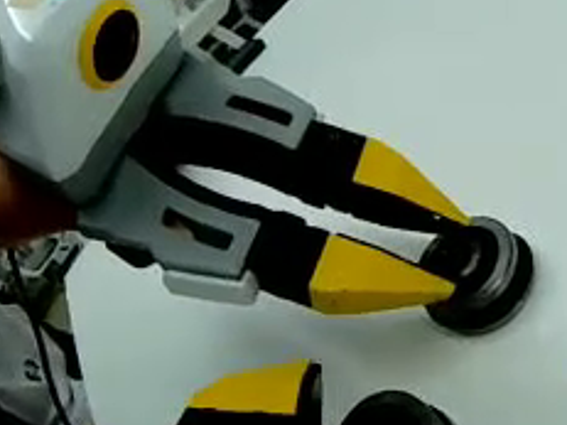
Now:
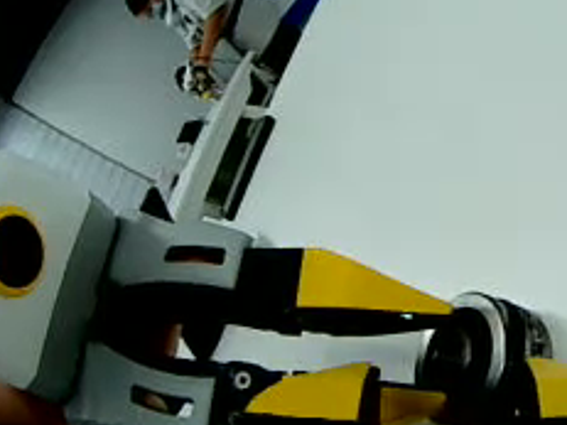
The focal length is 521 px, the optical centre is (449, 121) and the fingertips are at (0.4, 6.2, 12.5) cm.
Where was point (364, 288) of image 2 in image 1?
[409, 184]
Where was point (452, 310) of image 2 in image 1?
[471, 225]
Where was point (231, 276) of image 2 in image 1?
[296, 138]
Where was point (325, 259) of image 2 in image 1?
[383, 150]
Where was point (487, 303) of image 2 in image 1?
[501, 231]
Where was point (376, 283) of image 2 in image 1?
[419, 183]
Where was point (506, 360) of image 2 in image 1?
[507, 280]
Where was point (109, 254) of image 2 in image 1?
[170, 82]
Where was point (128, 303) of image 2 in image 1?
[171, 133]
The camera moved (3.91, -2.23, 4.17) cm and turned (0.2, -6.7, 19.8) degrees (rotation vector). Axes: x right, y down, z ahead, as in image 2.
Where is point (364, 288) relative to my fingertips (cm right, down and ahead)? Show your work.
In image 1: (409, 184)
Lens distortion: small
With the camera's turn undone = (409, 184) rotated by (-0.2, 6.7, -19.8) degrees = (493, 185)
Disparity in x = 493 - 364 = 129 px
Pixels from centre = 493 - 449 = 44 px
Depth = (focal length · move right - pixels from centre · move ahead) / disparity = (521 · 3.91 - 44 · 4.17) / 129 = (2037.11 - 183.48) / 129 = 1853.63 / 129 = 14.4 cm
Right of the camera ≈ -2.5 cm
Down from the camera ≈ 4.8 cm
From the fingertips = (right, down, depth) - fingertips = (-2.5, 4.8, 14.4) - (0.4, 6.2, 12.5) = (-2.9, -1.4, 1.9) cm
If I closed now, would that point be between the fingertips? no
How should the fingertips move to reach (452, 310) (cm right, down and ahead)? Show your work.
In image 1: (471, 225)
Lens distortion: small
With the camera's turn undone = (471, 225) rotated by (-0.2, 6.7, -19.8) degrees = (566, 204)
Disparity in x = 566 - 452 = 114 px
Pixels from centre = 566 - 449 = 117 px
Depth = (focal length · move right - pixels from centre · move ahead) / disparity = (521 · 3.91 - 117 · 4.17) / 114 = (2037.11 - 487.89) / 114 = 1549.22 / 114 = 13.6 cm
Right of the camera ≈ 0.1 cm
Down from the camera ≈ 5.2 cm
From the fingertips = (right, down, depth) - fingertips = (0.1, 5.2, 13.6) - (0.4, 6.2, 12.5) = (-0.3, -1.0, 1.1) cm
If I closed now, would that point be between the fingertips? maybe
